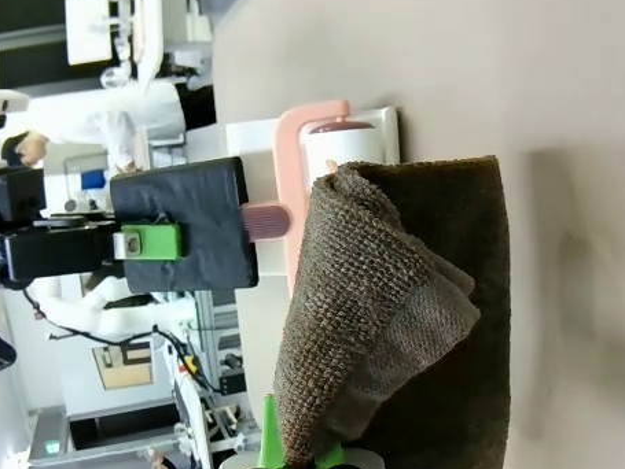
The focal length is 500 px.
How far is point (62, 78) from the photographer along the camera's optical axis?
4810 mm

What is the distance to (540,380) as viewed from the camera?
0.219 metres

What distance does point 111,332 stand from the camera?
77.80 inches

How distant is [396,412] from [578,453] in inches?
4.88

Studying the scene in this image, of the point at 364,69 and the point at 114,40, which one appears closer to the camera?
the point at 364,69

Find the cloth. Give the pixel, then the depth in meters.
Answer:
(419, 333), 0.113 meters

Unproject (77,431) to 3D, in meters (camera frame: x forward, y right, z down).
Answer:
(4.982, -2.680, 2.228)

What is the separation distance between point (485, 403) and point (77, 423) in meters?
5.973

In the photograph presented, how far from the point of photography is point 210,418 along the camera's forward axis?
220.4 centimetres

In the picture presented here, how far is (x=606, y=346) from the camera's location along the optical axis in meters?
0.182

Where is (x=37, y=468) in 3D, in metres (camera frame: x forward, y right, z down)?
(4.289, -2.872, 2.422)

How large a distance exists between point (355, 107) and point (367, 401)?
0.274 metres

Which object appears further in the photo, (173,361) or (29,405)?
(29,405)

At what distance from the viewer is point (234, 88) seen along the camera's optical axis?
0.631 m

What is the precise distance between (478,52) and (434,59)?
0.117 ft

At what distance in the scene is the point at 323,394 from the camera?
4.37 inches

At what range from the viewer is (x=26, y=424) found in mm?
4713

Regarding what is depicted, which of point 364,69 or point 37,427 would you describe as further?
point 37,427
